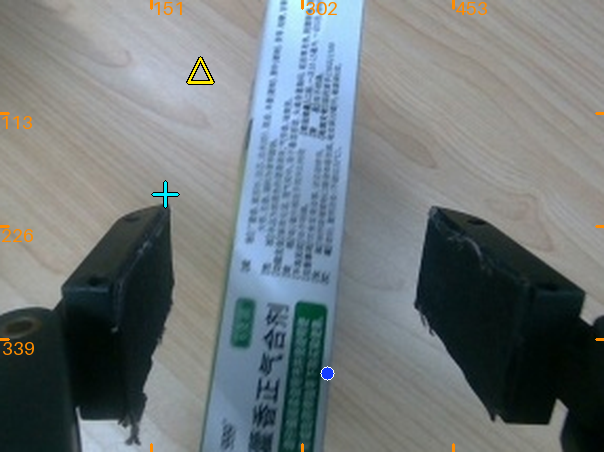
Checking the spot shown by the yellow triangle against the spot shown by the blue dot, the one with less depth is the spot shown by the blue dot.
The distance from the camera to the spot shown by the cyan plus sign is 20.3 centimeters.
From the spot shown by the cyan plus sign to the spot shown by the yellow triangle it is 6.6 centimeters.
